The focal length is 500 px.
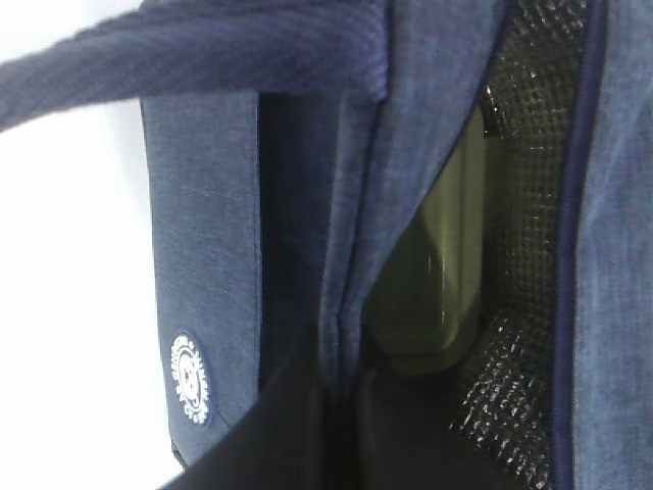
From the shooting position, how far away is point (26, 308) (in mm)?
243

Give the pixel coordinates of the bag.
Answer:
[204, 255]

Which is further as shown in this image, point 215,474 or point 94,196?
point 94,196

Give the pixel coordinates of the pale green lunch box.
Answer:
[440, 277]

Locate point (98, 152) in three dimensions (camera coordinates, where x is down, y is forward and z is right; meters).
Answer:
(-0.036, 0.243, -0.110)

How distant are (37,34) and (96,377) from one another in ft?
0.548

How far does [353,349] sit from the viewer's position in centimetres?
9.8

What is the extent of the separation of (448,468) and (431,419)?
0.53 inches

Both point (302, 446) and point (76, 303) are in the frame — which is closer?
point (302, 446)

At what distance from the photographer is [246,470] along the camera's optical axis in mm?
64

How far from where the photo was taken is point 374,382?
3.49 inches

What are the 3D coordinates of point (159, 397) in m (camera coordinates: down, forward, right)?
(0.092, 0.274, -0.091)

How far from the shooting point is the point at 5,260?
236 millimetres

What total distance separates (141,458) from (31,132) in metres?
0.179

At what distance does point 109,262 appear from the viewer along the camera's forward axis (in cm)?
25.4

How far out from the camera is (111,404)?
0.871ft

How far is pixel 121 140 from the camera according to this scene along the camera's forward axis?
0.246m

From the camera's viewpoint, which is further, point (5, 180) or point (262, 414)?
point (5, 180)

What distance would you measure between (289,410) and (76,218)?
0.203 m
